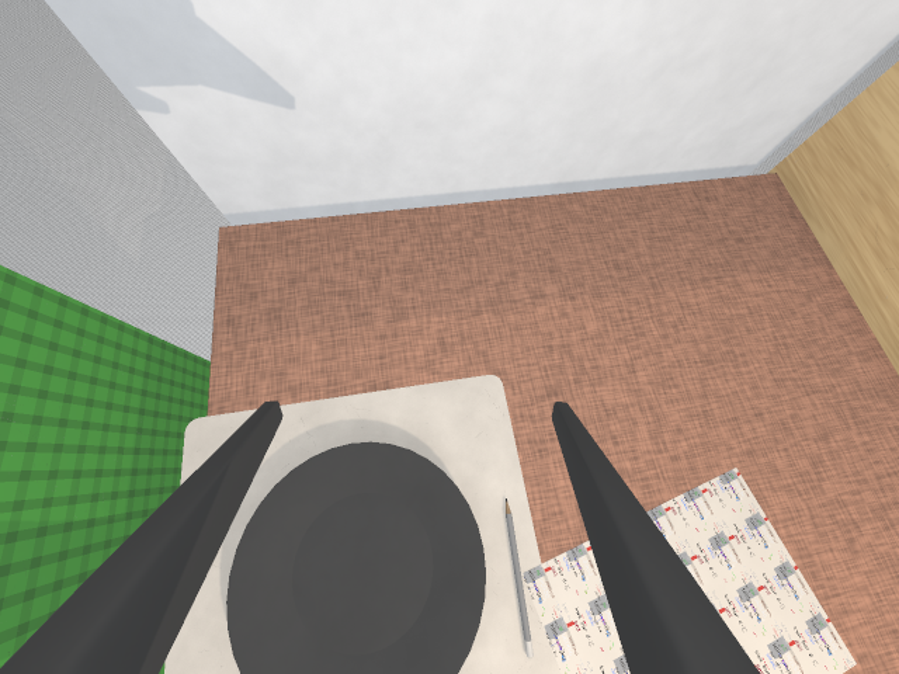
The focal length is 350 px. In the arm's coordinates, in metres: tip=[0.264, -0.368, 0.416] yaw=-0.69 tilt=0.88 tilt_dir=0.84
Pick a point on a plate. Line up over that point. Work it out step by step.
Plate: pixel (358, 569)
Where the gripper would land, going straight down: (426, 446)
Error right in the image ≈ -0.068 m
Error up in the image ≈ -0.125 m
Image right, in the arm's axes = (cos(yaw), sin(yaw)) = (cos(-0.69), sin(-0.69)) = (0.771, -0.637)
Image up, in the arm's axes = (-sin(yaw), cos(yaw)) = (0.637, 0.771)
Move = error right × image right + error up × image up = -0.068 × (0.771, -0.637) + (-0.125) × (0.637, 0.771) = (-0.132, -0.053) m
New position = tip + move = (0.264, -0.368) + (-0.132, -0.053) = (0.132, -0.421) m
Distance to move = √((-0.132)² + (-0.053)²) = 0.142 m
Already lined up (within 0.02 m)? 0.142 ≥ 0.02, so no
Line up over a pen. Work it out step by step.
Pen: pixel (519, 583)
Where the gripper would land, going straight down: (426, 446)
Error right in the image ≈ 0.102 m
Error up in the image ≈ -0.140 m
Image right, in the arm's axes = (cos(yaw), sin(yaw)) = (cos(-0.69), sin(-0.69)) = (0.771, -0.637)
Image up, in the arm's axes = (-sin(yaw), cos(yaw)) = (0.637, 0.771)
Move = error right × image right + error up × image up = 0.102 × (0.771, -0.637) + (-0.140) × (0.637, 0.771) = (-0.011, -0.173) m
New position = tip + move = (0.264, -0.368) + (-0.011, -0.173) = (0.253, -0.541) m
Distance to move = √((-0.011)² + (-0.173)²) = 0.173 m
Already lined up (within 0.02 m)? 0.173 ≥ 0.02, so no
